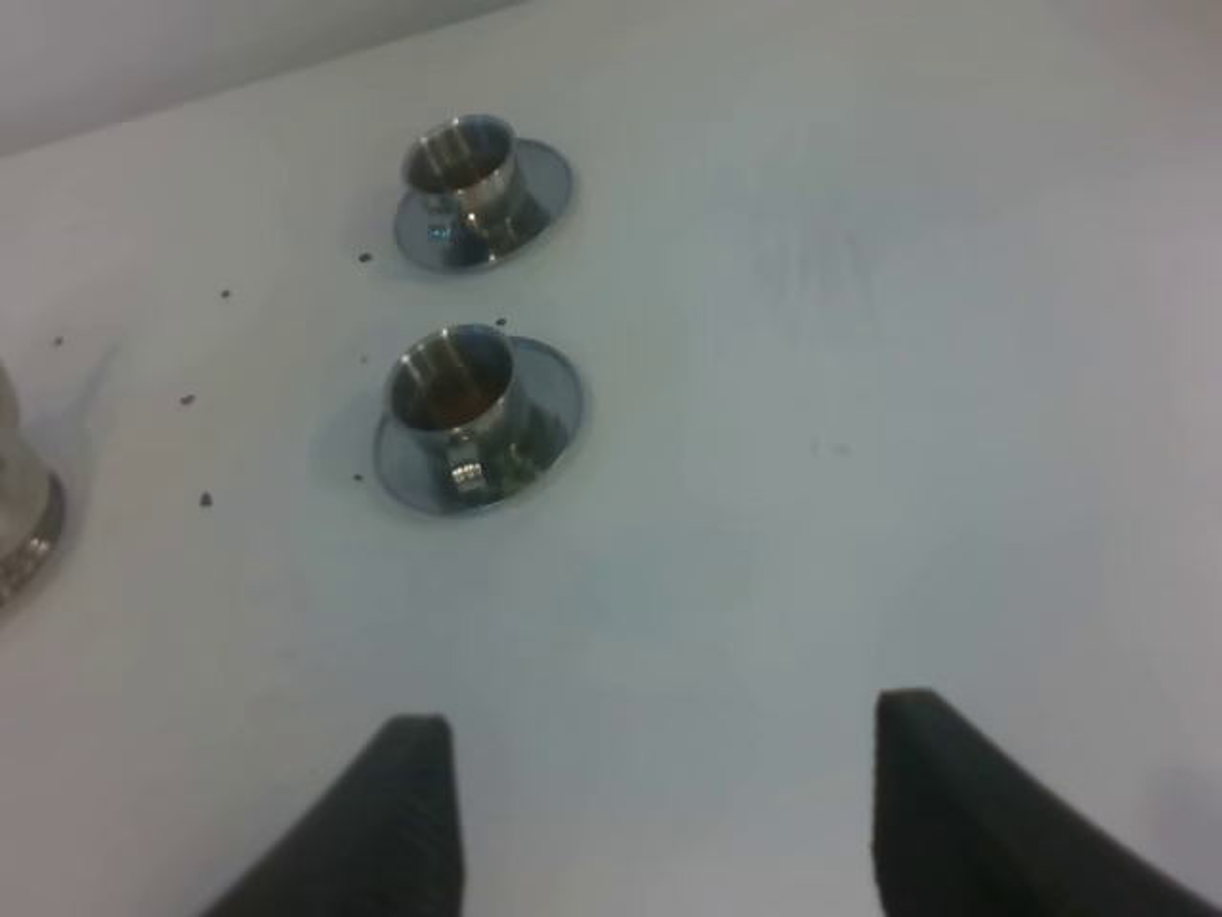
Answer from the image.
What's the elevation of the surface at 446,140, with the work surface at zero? Roughly 0.054 metres.
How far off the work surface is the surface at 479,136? Roughly 0.051 metres.
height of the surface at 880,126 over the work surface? Roughly 0.000 metres.
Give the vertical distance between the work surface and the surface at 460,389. Roughly 0.036 metres.
